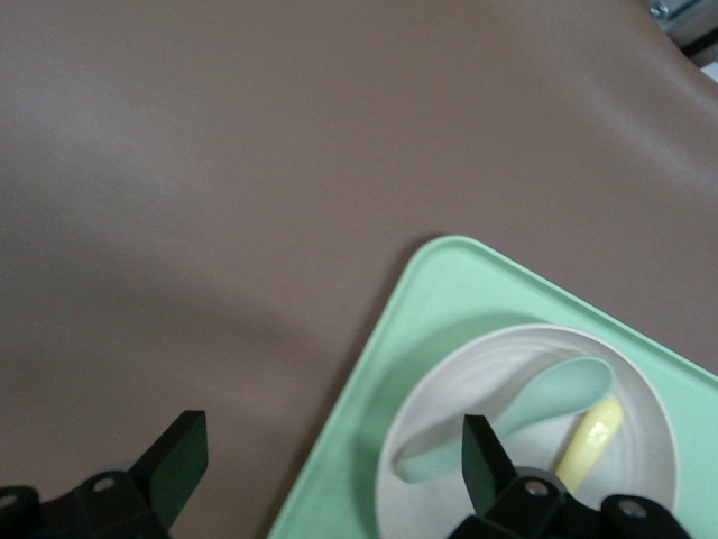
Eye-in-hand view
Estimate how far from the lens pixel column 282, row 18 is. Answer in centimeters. 26.7 centimeters
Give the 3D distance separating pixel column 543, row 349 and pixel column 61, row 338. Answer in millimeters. 290 millimeters
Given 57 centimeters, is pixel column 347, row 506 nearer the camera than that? Yes
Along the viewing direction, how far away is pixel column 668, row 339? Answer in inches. 12.1 inches
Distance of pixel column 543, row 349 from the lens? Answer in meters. 0.277 meters
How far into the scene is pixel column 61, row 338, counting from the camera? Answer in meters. 0.246 meters
